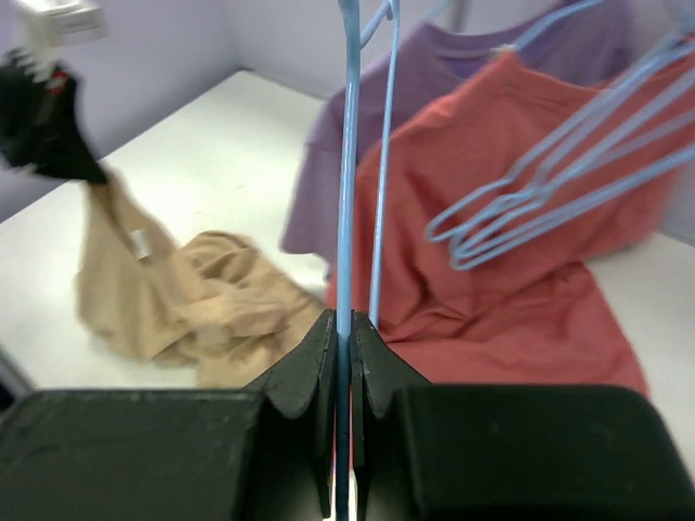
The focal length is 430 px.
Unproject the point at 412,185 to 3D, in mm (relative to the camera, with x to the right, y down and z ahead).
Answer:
(59, -64, 372)

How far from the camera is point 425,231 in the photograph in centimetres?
41.9

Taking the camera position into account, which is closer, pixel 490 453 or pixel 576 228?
pixel 490 453

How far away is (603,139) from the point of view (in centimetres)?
40.2

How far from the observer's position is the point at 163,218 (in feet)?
2.32

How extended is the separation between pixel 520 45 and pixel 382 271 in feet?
0.89

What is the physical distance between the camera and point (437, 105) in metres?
0.34

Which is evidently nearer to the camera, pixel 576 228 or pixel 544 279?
pixel 576 228

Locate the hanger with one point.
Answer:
[349,163]

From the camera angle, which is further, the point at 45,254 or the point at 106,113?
the point at 106,113

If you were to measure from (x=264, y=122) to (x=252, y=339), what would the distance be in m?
0.53

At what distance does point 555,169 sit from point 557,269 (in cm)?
21.6

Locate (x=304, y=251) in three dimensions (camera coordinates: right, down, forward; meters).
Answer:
(-0.051, -0.010, 0.560)

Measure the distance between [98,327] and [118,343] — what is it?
0.118 feet

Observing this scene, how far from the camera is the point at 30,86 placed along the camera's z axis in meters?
0.35

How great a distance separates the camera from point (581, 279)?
0.58m

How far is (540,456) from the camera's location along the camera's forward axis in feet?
0.10

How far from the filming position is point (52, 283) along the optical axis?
63.5cm
